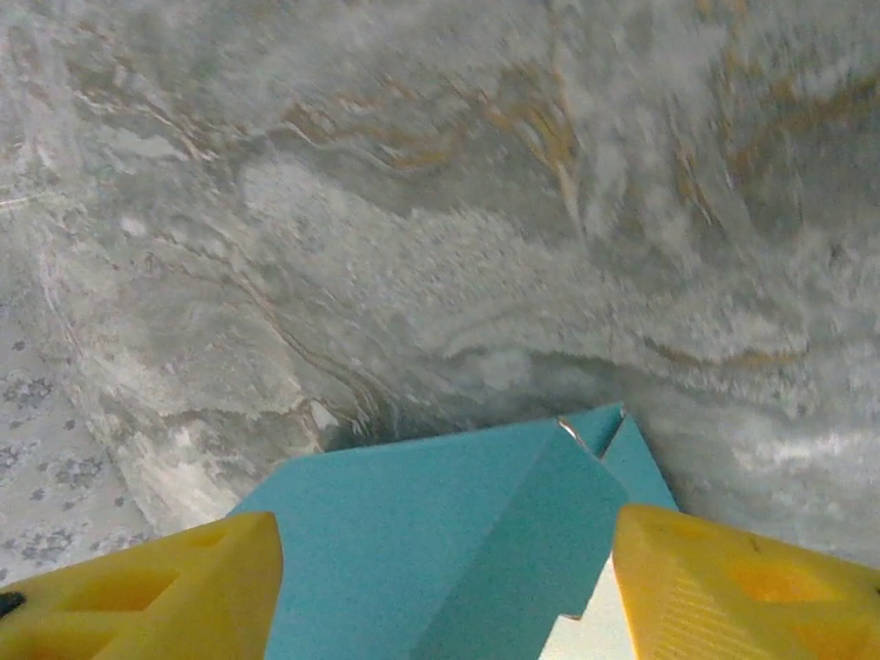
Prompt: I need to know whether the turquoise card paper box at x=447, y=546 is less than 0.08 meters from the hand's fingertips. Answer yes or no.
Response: yes

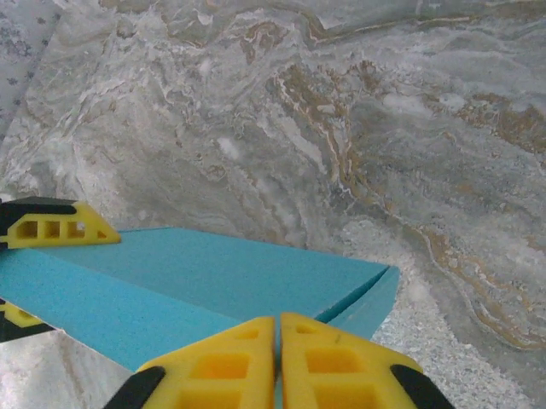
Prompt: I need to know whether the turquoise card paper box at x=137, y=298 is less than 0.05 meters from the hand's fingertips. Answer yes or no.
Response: no

